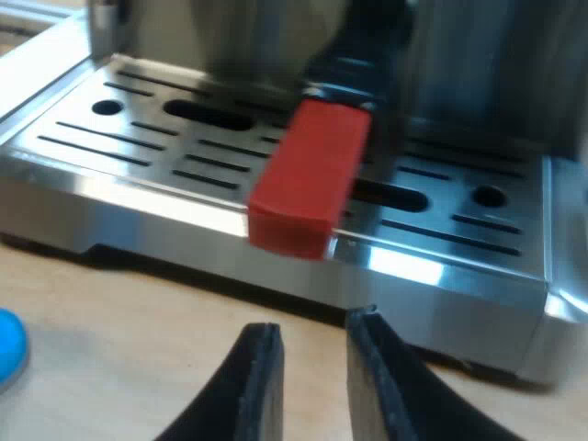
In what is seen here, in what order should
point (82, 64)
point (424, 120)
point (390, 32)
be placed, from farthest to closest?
point (82, 64), point (424, 120), point (390, 32)

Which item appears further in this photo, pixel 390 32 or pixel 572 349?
pixel 572 349

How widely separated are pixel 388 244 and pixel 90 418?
0.501ft

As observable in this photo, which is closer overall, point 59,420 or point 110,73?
point 59,420

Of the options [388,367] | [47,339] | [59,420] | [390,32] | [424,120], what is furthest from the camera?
[424,120]

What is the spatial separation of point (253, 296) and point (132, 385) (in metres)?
0.08

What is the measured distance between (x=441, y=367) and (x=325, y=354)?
57 mm

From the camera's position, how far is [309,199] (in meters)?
0.13

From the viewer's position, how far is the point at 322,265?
10.19 inches

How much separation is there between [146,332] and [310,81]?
0.18 meters

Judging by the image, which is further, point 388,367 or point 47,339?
point 47,339

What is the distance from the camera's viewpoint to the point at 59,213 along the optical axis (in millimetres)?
288

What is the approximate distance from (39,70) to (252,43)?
0.469ft

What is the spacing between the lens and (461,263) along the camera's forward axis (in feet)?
0.83

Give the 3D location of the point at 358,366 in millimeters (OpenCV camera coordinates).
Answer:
(10, 24, 99)

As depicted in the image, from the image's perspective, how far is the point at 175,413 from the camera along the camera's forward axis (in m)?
0.25

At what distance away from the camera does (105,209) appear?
0.28m

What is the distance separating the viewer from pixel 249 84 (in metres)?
0.36

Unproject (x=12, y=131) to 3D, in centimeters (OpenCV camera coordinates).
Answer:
(-15.7, -5.4, 30.7)

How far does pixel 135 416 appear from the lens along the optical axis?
0.25 metres

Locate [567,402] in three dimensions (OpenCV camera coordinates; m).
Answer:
(0.125, 0.082, 0.268)

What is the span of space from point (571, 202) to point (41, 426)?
27.5cm

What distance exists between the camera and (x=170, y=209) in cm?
27.2
